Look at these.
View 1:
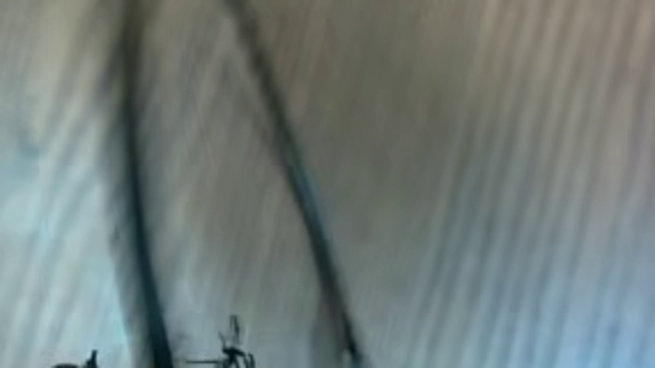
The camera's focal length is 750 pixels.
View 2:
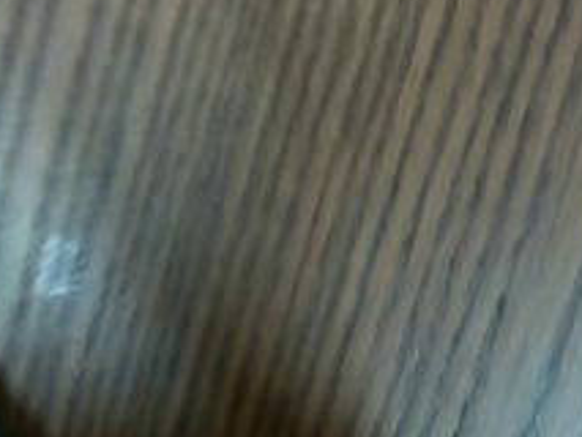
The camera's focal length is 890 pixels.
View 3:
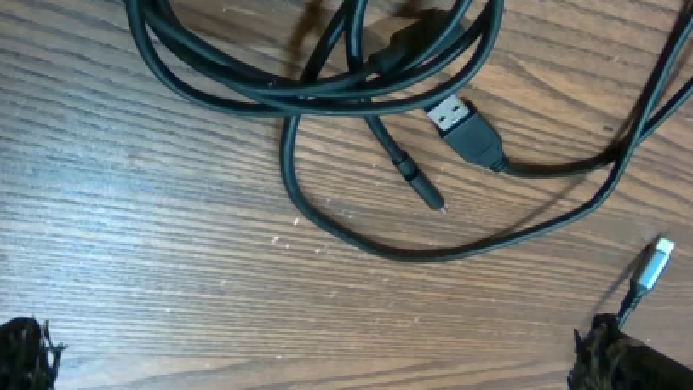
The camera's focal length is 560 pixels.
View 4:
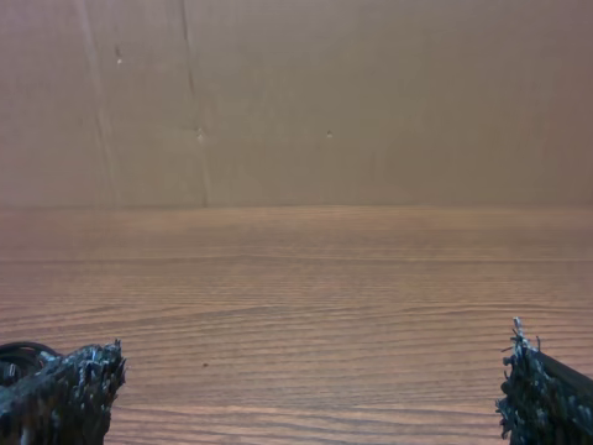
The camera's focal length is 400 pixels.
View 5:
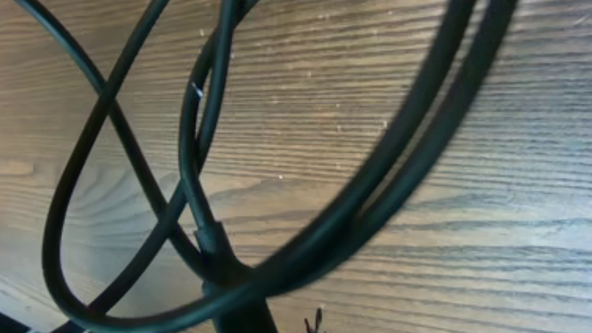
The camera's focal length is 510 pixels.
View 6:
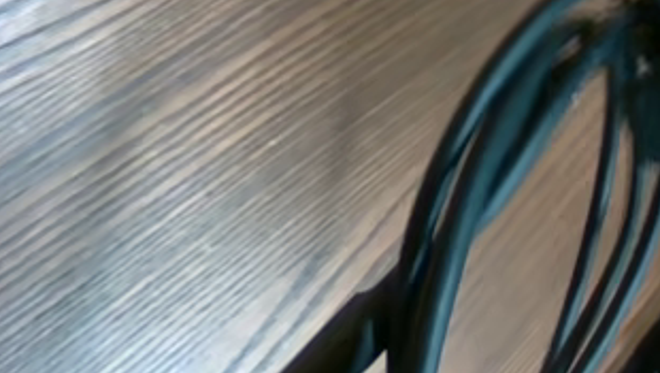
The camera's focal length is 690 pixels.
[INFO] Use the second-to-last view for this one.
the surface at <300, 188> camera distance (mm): 257
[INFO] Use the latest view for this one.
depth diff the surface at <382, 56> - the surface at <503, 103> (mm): 166
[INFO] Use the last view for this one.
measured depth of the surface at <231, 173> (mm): 244
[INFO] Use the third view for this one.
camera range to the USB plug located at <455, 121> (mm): 199
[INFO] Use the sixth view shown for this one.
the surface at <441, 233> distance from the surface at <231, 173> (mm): 152
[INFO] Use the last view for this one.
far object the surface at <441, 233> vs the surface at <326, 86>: surface at <326, 86>
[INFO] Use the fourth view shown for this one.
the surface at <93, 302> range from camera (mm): 431
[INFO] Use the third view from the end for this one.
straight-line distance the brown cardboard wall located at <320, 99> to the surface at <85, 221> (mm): 395
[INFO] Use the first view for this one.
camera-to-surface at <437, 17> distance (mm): 297
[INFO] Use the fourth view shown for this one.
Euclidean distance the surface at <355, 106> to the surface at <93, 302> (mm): 414
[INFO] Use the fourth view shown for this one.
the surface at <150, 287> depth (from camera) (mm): 452
